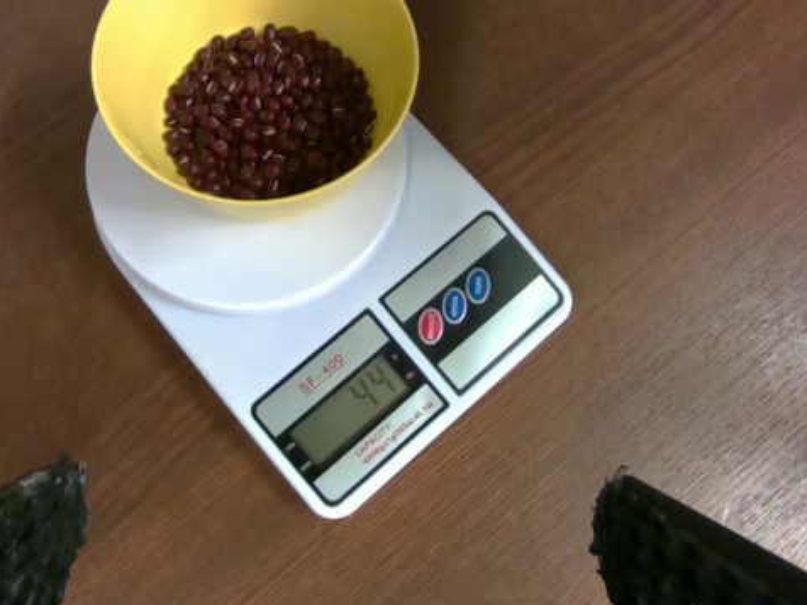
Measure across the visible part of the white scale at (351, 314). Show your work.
Actual span ≈ 15.1 cm
Edge pixels: (183, 350), (433, 137)
Span in pixels = √((433 − 183)² + (350 − 137)²) = 328 px
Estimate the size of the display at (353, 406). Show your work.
Actual span ≈ 5.1 cm
Edge pixels: (304, 449), (394, 372)
Span in pixels = √((394 − 304)² + (449 − 372)²) = 118 px
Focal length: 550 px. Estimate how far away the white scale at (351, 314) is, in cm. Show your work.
Depth = focal length × actual span ÷ span in pixels = 550 × 15.1 ÷ 328 = 25.3 cm
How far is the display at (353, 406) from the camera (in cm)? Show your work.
Depth = focal length × actual span ÷ span in pixels = 550 × 5.1 ÷ 118 = 23.8 cm
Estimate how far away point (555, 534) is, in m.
0.245
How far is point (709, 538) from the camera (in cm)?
7.2
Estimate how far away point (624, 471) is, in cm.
25.1
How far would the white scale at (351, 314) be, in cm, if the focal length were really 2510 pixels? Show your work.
Depth = focal length × actual span ÷ span in pixels = 2510 × 15.1 ÷ 328 = 115.6 cm
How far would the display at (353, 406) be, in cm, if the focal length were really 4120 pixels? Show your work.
Depth = focal length × actual span ÷ span in pixels = 4120 × 5.1 ÷ 118 = 178.1 cm
